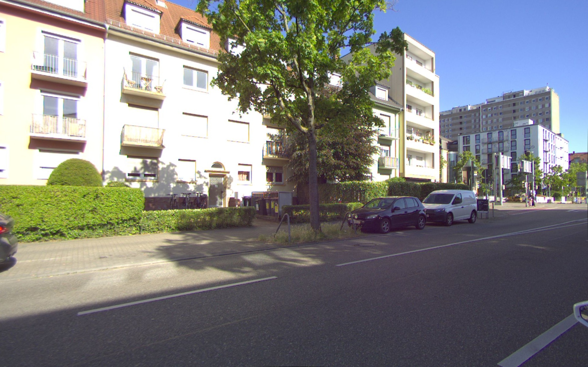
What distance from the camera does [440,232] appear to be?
465 inches

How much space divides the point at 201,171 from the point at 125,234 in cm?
974

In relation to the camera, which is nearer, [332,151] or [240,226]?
[240,226]

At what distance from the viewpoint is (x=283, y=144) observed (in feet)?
79.2

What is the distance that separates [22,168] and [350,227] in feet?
53.6

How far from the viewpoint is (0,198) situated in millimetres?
9202

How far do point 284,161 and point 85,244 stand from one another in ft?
54.7

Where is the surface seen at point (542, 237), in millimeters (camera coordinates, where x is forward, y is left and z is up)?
(9639, -7859, -1602)

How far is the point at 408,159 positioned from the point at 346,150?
687 inches

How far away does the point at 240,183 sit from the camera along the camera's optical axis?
21874 mm

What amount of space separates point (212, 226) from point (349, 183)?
9923mm

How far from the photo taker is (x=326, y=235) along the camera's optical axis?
35.0 ft

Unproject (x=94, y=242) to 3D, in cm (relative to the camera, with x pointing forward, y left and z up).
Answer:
(918, 614, -168)

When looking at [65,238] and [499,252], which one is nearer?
[499,252]

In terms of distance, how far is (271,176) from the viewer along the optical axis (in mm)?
23525

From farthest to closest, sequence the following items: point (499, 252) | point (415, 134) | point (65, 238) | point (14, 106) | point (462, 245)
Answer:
point (415, 134), point (14, 106), point (65, 238), point (462, 245), point (499, 252)

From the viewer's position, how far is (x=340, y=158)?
2033 cm

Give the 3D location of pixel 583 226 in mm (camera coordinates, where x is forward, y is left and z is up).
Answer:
(12786, -12182, -1672)

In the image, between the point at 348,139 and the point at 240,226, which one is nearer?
the point at 240,226

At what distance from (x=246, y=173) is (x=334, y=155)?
6922mm

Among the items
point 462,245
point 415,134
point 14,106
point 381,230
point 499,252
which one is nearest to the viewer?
point 499,252

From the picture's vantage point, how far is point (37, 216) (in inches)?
371

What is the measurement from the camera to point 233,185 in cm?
2159
